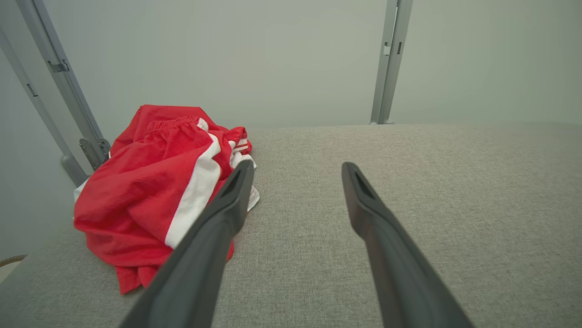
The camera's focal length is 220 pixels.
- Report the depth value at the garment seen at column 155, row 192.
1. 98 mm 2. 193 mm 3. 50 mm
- 2.
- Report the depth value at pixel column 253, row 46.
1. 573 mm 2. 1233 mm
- 1.
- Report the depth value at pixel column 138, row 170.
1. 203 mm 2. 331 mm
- 1.
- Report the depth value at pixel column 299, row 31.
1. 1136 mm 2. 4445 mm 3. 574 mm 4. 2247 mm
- 3.
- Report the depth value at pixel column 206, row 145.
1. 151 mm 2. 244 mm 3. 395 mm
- 2.
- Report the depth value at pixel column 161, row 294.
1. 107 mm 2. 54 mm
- 2.
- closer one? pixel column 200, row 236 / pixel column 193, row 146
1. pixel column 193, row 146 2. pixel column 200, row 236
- 2.
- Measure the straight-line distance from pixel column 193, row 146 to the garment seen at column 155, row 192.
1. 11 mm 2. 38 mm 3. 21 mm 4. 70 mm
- 4.
